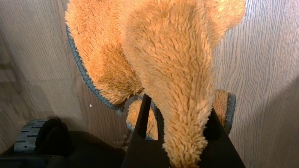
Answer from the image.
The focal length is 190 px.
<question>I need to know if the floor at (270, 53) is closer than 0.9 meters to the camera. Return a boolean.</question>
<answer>True</answer>
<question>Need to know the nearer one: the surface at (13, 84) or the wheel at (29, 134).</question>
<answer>The wheel at (29, 134) is nearer.</answer>
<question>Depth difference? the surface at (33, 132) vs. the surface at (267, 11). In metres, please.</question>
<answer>I'd say 0.070 meters.</answer>
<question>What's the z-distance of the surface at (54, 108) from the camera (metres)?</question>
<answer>Around 0.539 meters.</answer>
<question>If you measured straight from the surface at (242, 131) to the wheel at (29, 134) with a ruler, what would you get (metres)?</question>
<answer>The distance is about 0.529 meters.</answer>
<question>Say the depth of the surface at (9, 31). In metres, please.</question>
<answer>Maybe 0.466 meters.</answer>
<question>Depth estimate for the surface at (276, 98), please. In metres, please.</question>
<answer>It's about 0.455 meters away.</answer>
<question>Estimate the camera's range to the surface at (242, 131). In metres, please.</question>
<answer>Estimated at 0.505 meters.</answer>
